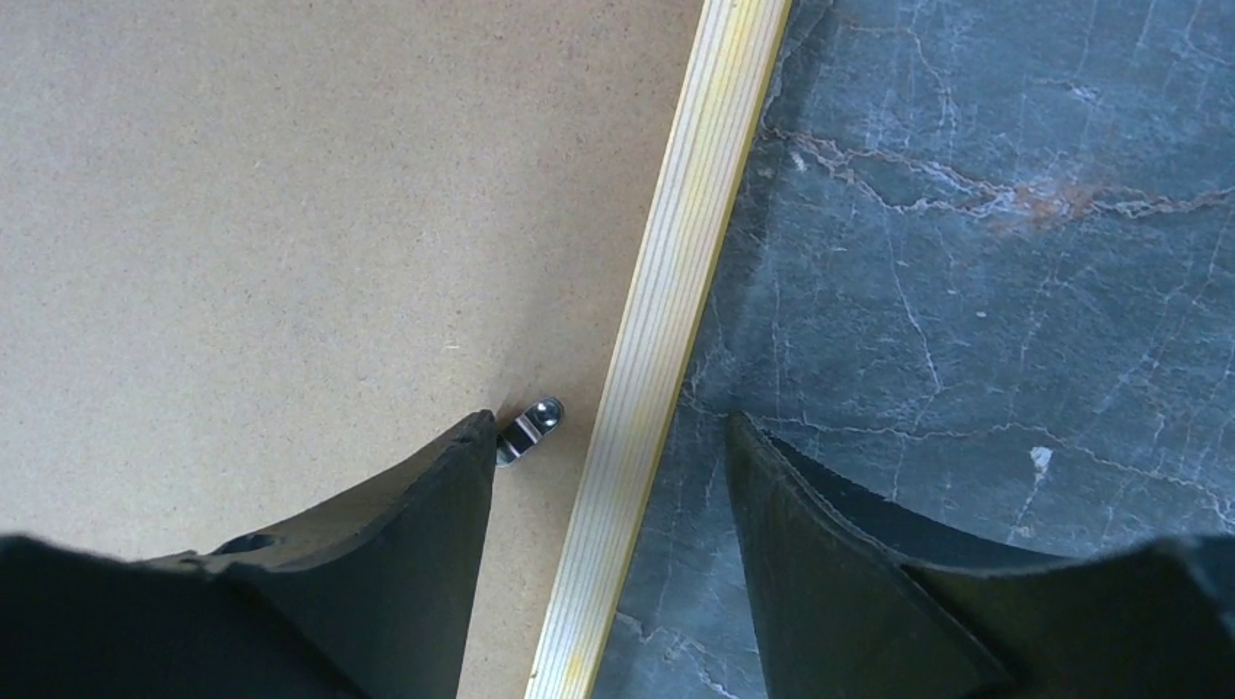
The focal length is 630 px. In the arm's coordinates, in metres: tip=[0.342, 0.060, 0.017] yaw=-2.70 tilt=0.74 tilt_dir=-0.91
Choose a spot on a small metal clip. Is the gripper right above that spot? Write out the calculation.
Small metal clip: at (520, 436)
Where the gripper would land: (609, 424)
Offset right in the picture ≈ -0.023 m
Offset up in the picture ≈ -0.004 m
Picture right, in the arm's axes = (cos(yaw), sin(yaw)) = (cos(-2.70), sin(-2.70)) = (-0.904, -0.427)
Picture up, in the arm's axes = (-sin(yaw), cos(yaw)) = (0.427, -0.904)
Move = offset right · picture right + offset up · picture up = -0.023 · (-0.904, -0.427) + (-0.004) · (0.427, -0.904) = (0.019, 0.013) m
Goal = tip + move = (0.342, 0.060) + (0.019, 0.013) = (0.361, 0.073) m
Distance to move = √(0.019² + 0.013²) = 0.023 m
Lined up (within 0.02 m)? 0.023 ≥ 0.02, so no
